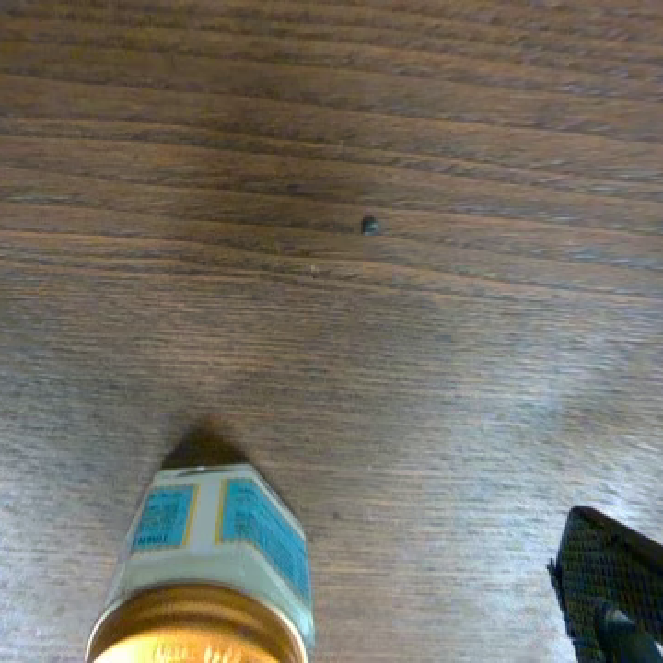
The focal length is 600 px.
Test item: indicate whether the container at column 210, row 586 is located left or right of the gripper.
left
